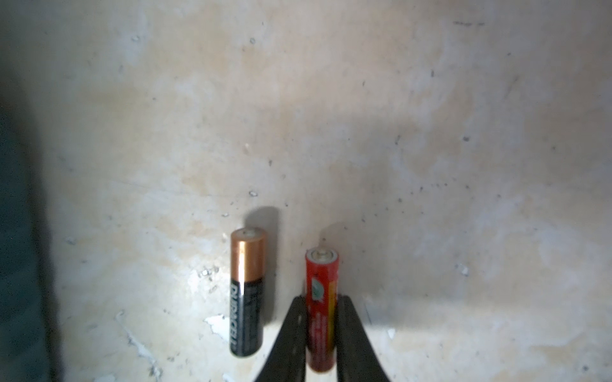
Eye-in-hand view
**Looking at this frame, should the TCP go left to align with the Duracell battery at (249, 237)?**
Yes.

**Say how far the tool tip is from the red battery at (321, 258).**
Roughly 3 centimeters.

